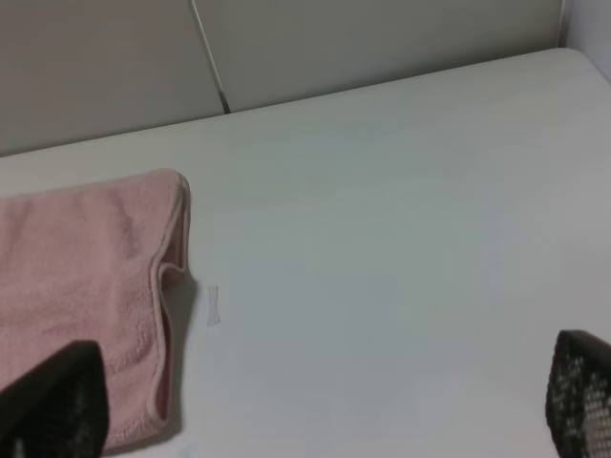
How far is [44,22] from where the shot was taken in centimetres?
59.2

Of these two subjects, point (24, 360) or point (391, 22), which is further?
point (391, 22)

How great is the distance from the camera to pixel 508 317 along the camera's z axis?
437 millimetres

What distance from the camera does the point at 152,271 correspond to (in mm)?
476

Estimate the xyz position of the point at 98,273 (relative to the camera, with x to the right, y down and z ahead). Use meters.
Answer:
(-0.183, 0.038, 0.513)

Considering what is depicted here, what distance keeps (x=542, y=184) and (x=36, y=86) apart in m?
0.532

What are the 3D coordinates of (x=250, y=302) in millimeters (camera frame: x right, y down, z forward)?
(-47, 60, 483)

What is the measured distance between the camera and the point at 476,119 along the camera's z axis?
0.606m

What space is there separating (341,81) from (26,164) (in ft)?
1.245

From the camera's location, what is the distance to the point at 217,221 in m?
0.559

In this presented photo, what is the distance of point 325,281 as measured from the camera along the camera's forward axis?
48.7 cm

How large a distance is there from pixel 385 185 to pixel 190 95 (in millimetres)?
264

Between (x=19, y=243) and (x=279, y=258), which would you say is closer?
(x=279, y=258)

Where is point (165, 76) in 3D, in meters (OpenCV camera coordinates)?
(-0.158, -0.171, 0.652)

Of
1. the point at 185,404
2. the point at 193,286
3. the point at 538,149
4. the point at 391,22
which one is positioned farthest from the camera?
the point at 391,22

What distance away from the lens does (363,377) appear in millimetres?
420

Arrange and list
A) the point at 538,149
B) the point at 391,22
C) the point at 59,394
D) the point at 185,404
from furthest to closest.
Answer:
the point at 391,22
the point at 538,149
the point at 185,404
the point at 59,394

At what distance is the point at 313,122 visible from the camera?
649 mm

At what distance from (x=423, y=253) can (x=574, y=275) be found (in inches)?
4.55

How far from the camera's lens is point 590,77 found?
626 mm

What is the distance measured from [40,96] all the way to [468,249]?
0.489m

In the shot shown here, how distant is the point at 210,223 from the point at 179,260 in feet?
0.171

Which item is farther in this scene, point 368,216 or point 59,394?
point 368,216
